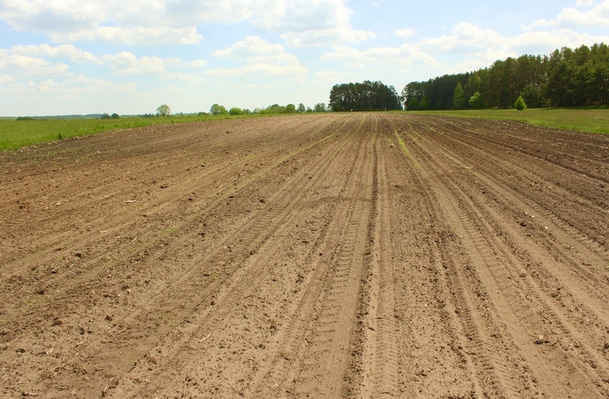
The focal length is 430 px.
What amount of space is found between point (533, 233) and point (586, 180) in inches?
207

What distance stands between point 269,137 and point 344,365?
22.9 m

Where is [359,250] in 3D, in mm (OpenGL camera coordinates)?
(836, -778, -6551)

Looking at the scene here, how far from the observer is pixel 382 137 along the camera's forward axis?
24.7 meters

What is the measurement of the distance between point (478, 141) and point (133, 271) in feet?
63.4

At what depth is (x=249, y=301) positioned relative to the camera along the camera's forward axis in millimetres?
5020

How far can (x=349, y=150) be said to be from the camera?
742 inches

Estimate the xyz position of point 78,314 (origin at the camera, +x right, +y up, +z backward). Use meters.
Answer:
(-2.49, -1.27, -4.77)

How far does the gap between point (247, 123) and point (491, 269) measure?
37.1 meters

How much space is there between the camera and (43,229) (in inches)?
306

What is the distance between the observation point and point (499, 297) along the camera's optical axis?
16.5ft

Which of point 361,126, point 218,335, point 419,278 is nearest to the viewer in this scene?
point 218,335

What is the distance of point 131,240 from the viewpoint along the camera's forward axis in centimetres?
716

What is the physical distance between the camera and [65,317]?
4703mm

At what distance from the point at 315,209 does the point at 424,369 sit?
542 cm

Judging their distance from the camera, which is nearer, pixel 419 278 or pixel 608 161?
pixel 419 278

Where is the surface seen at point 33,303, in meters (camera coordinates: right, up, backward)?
(-3.18, -1.22, -5.06)

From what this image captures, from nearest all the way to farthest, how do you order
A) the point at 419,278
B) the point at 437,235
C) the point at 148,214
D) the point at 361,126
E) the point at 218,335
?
the point at 218,335 < the point at 419,278 < the point at 437,235 < the point at 148,214 < the point at 361,126

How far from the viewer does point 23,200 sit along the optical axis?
9977 mm

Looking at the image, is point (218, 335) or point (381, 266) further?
point (381, 266)

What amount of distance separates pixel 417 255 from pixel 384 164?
848cm

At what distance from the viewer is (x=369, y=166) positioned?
46.5 feet

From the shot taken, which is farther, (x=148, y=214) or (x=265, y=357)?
(x=148, y=214)
